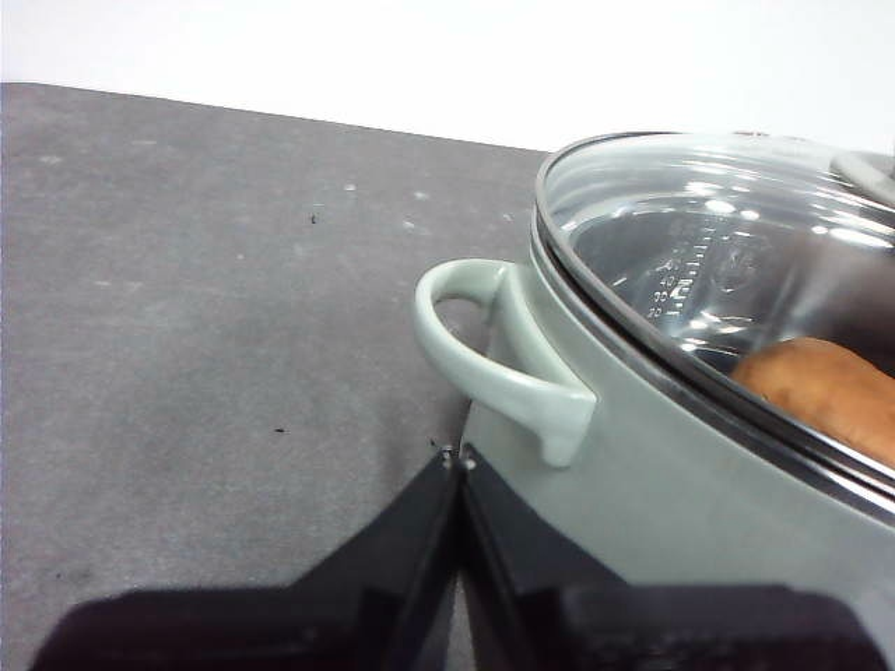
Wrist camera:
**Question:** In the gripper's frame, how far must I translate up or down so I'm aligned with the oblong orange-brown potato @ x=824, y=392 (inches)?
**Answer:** down: 1.4 inches

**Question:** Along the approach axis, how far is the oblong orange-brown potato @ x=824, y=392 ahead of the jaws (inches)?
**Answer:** ~4.4 inches

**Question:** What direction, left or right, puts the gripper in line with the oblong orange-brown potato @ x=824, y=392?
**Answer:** right

